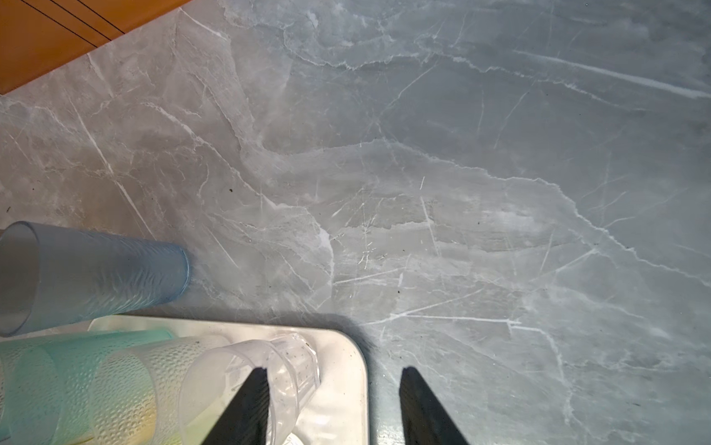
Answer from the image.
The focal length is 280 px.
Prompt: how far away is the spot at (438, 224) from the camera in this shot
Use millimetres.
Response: 250 mm

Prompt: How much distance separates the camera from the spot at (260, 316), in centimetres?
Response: 29 cm

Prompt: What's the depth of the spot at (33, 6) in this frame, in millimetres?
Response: 395 mm

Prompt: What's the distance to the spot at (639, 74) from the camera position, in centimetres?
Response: 22 cm

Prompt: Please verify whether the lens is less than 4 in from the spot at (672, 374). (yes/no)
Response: no

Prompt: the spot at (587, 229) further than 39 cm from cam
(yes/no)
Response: no

